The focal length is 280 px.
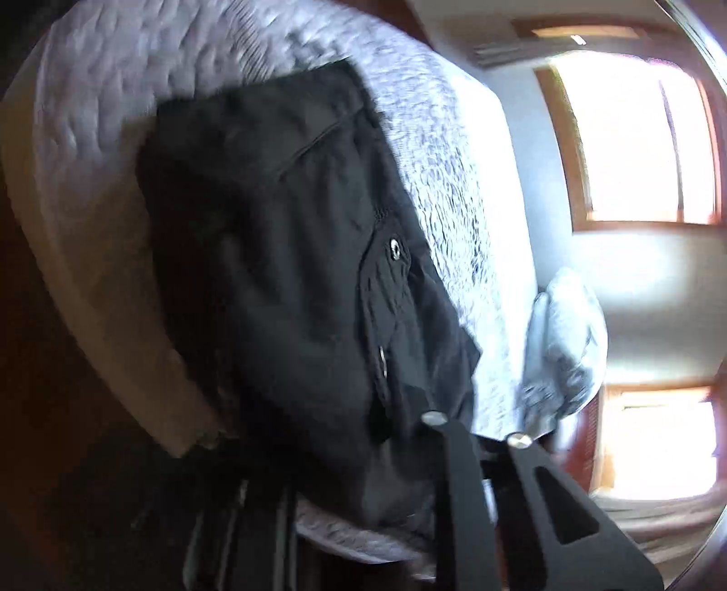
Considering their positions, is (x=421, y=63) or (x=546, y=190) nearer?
(x=421, y=63)

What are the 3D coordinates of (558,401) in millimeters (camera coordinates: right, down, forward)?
(1137, 601, 1275)

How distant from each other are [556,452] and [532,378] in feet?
2.439

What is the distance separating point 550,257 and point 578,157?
91.4 centimetres

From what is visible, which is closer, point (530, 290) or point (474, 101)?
point (474, 101)

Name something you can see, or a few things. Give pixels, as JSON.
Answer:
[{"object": "pants", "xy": [273, 250]}]

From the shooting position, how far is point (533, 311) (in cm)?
137.2

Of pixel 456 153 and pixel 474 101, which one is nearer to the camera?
pixel 456 153

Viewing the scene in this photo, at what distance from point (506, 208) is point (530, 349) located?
2.688 ft

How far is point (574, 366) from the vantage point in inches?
43.16

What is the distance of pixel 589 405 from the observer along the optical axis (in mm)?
1487

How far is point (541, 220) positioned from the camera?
1.897m

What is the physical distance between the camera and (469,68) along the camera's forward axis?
144.6cm

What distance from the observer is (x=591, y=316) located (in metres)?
1.280

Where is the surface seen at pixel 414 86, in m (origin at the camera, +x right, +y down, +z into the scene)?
(0.081, -0.353, 0.359)

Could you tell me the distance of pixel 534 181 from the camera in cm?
175.3

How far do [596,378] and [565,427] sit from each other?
1.926 feet

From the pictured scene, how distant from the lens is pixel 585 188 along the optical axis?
1.577 meters
